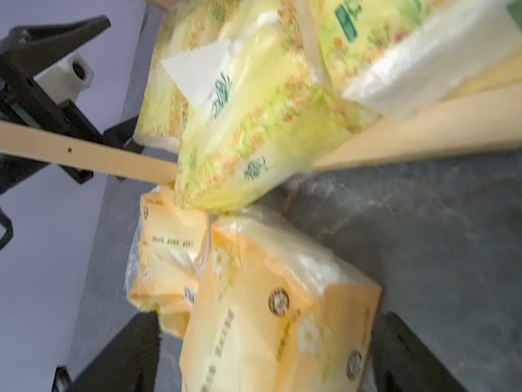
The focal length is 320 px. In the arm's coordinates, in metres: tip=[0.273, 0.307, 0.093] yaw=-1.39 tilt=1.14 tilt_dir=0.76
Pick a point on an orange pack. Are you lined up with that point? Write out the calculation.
Orange pack: at (278, 349)
Where the gripper would land if lowered vertically: (405, 325)
Offset right in the picture ≈ -0.039 m
Offset up in the picture ≈ -0.009 m
Picture right, in the arm's axes = (cos(yaw), sin(yaw)) = (cos(-1.39), sin(-1.39)) = (0.180, -0.984)
Picture up, in the arm's axes = (-sin(yaw), cos(yaw)) = (0.984, 0.180)
Move = offset right * picture right + offset up * picture up = -0.039 * (0.180, -0.984) + (-0.009) * (0.984, 0.180) = (-0.016, 0.037) m
New position = tip + move = (0.273, 0.307) + (-0.016, 0.037) = (0.257, 0.344) m
Distance to move = sqrt((-0.016)^2 + 0.037^2) = 0.040 m
Lined up (within 0.02 m)? 0.040 >= 0.02, so no
